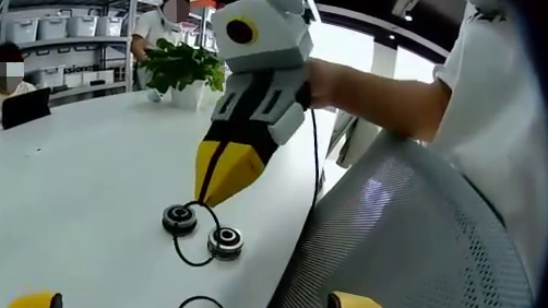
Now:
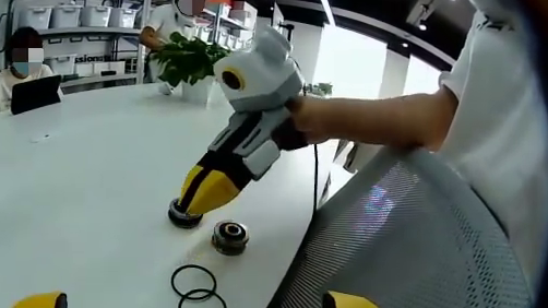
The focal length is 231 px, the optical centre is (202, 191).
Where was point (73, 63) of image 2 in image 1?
[62, 75]
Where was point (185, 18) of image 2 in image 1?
[171, 23]
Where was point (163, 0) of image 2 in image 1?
[148, 6]
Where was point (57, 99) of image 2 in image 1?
[47, 112]
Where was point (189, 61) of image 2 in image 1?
[176, 67]
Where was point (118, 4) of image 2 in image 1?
[104, 13]
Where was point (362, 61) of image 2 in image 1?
[350, 56]
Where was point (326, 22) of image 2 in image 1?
[312, 19]
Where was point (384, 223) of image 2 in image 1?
[380, 218]
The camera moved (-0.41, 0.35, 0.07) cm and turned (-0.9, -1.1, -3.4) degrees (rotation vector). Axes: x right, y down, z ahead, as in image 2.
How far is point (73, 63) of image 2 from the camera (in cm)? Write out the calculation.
Match in image 1: (62, 75)
Lens distortion: too large to triangulate
Depth ≈ 184.5 cm
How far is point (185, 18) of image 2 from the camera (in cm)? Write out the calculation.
Match in image 1: (171, 23)
Lens distortion: too large to triangulate
Depth ≈ 131.2 cm
